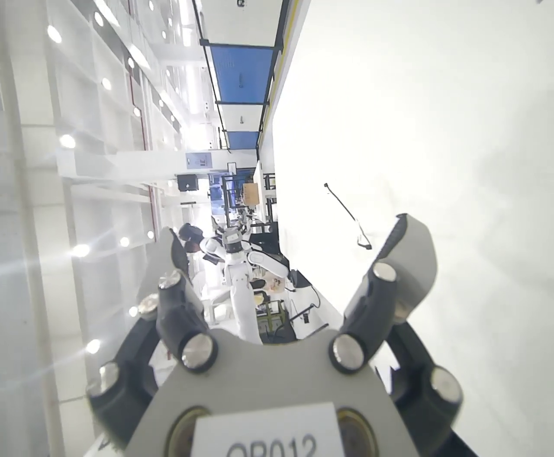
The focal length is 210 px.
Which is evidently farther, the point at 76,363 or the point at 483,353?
the point at 76,363

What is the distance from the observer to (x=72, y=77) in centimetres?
400.4

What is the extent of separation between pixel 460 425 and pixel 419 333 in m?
0.07

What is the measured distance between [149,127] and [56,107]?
220.8 centimetres

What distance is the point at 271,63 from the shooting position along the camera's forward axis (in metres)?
2.52

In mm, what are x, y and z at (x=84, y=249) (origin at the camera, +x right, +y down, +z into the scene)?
(-4155, 653, 4047)

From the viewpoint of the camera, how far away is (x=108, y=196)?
4.84m

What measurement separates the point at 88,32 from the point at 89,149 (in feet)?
8.39

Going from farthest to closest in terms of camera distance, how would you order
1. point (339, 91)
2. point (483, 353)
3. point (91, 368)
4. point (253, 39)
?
point (91, 368)
point (253, 39)
point (339, 91)
point (483, 353)

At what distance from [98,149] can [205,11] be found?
456.6 centimetres

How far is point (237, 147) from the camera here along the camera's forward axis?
4311mm

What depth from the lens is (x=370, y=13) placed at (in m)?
0.22

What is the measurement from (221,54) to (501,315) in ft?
10.21

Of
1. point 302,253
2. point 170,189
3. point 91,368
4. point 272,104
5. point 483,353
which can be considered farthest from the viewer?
point 170,189

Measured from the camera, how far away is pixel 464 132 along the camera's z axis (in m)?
0.14

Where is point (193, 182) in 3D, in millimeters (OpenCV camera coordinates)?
(-2039, -853, 4590)

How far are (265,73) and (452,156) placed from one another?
3172 mm

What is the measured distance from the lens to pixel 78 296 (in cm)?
390.6

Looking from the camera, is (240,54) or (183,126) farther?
(183,126)

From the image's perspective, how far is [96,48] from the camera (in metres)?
4.46

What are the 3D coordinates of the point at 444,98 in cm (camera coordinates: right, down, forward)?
(12.7, -9.3, 15.2)

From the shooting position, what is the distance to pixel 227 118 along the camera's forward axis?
3389 mm

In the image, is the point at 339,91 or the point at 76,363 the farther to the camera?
the point at 76,363
